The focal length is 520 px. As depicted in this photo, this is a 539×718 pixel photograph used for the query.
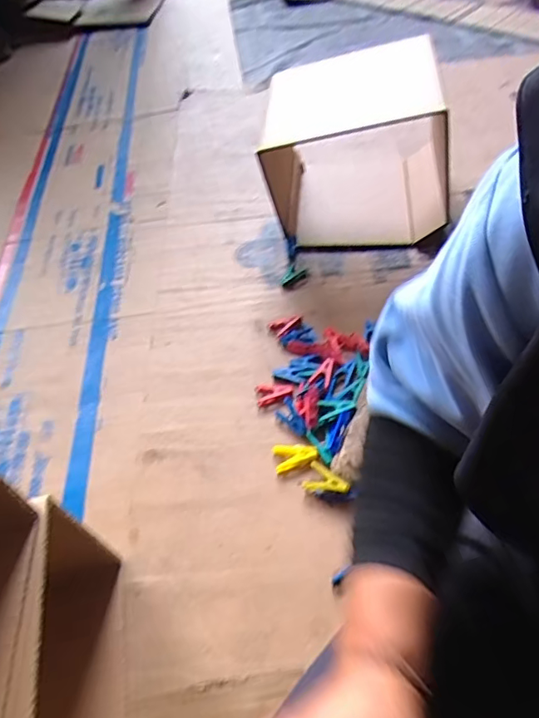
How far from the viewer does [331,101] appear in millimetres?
924

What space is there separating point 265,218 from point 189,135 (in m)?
0.347

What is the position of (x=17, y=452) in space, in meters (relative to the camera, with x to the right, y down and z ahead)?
(-0.342, 0.127, 0.703)

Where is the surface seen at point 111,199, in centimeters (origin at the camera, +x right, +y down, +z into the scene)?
(-32.0, -32.2, 104.9)

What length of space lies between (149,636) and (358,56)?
922 mm

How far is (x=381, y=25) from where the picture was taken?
1548 mm

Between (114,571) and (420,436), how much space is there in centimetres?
41.8

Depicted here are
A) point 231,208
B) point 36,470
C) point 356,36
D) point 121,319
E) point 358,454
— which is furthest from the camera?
point 356,36

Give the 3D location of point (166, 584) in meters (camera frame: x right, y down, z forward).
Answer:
(-0.115, 0.254, 0.582)

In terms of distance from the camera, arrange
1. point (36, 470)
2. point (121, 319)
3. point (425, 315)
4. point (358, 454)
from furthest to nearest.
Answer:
point (121, 319)
point (36, 470)
point (358, 454)
point (425, 315)

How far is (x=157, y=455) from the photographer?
0.683 metres

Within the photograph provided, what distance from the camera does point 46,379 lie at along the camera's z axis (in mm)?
789

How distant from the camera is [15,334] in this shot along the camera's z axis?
0.844 m

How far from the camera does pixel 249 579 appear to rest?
1.899 ft

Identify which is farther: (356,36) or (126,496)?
(356,36)

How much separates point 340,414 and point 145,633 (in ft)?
1.104

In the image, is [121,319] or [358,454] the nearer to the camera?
[358,454]

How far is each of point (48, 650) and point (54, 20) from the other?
64.99 inches

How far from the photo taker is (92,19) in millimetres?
1526

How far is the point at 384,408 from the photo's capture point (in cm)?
35.6

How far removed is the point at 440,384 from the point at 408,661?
150 millimetres

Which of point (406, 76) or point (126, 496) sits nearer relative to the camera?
point (126, 496)

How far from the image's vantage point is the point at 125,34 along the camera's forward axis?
1.501m
